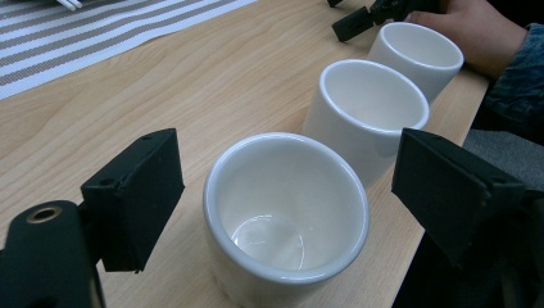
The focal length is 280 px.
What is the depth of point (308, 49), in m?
0.305
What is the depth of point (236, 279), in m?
0.109
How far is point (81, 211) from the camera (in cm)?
6.8
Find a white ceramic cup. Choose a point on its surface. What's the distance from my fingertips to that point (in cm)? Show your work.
Where the fingertips would meet: pixel (284, 142), depth: about 10.8 cm
White ceramic cup: pixel (411, 48), depth: about 22.0 cm
Ahead = object depth - fingertip depth = 22.0 - 10.8 = 11.2 cm
Right of the fingertips: about 10.6 cm
Down from the fingertips: about -8.0 cm
Straight-line distance = sqrt(ahead^2 + right^2 + down^2) = sqrt(11.2^2 + 10.6^2 + (-8.0)^2) = 17.4 cm
